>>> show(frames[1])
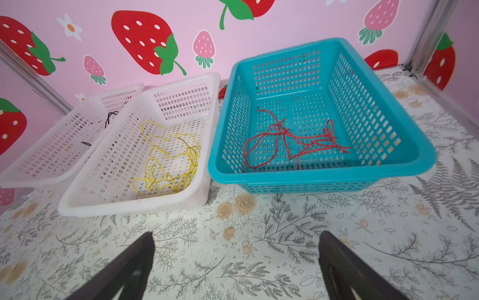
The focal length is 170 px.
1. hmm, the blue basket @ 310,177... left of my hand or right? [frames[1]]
right
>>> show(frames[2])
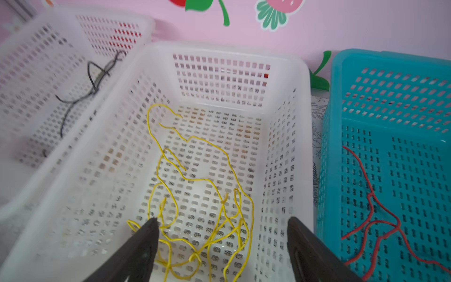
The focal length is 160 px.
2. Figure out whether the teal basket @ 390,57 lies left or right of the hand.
right
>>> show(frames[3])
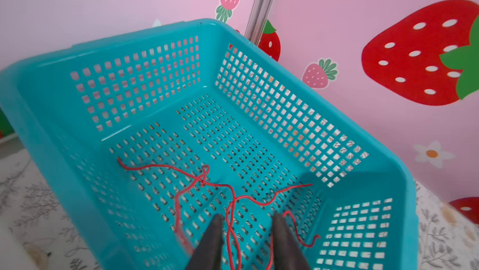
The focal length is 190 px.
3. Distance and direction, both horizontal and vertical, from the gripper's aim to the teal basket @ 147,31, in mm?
left by 123 and up by 64
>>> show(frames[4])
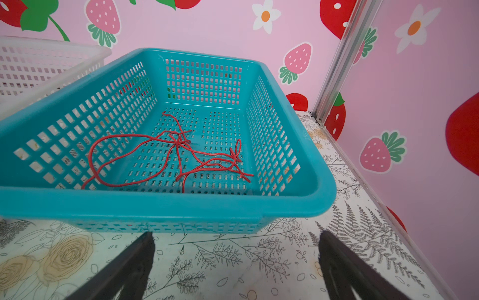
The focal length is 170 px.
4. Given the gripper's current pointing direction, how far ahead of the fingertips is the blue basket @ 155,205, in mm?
11
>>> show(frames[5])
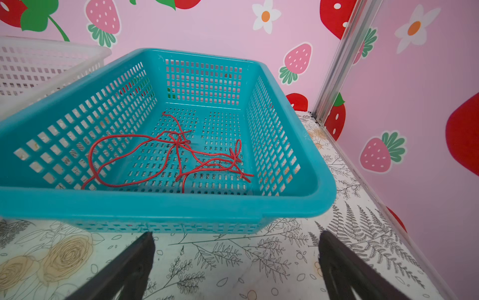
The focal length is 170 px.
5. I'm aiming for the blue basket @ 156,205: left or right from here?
left
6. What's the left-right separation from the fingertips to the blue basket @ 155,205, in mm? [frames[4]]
left by 46
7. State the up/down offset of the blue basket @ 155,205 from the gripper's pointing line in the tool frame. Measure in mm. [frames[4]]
up by 15
